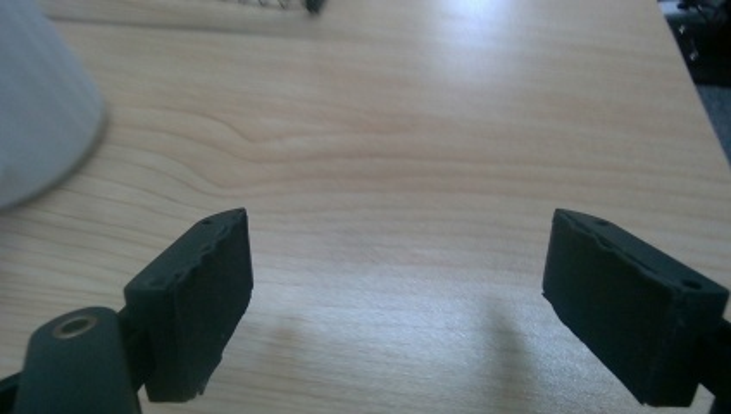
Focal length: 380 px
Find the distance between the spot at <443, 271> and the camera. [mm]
Roughly 126 millimetres from the viewpoint.

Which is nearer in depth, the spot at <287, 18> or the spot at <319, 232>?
The spot at <319, 232> is nearer.

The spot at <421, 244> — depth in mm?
Its depth is about 131 millimetres.

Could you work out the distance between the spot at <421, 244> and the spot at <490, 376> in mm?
The distance is about 46 millimetres.

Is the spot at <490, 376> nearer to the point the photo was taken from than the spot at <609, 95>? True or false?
True

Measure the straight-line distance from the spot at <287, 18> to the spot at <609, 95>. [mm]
Roughly 169 millimetres in a straight line.

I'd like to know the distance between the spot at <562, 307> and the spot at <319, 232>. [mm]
Looks like 80 millimetres.

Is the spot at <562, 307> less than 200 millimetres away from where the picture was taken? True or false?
True

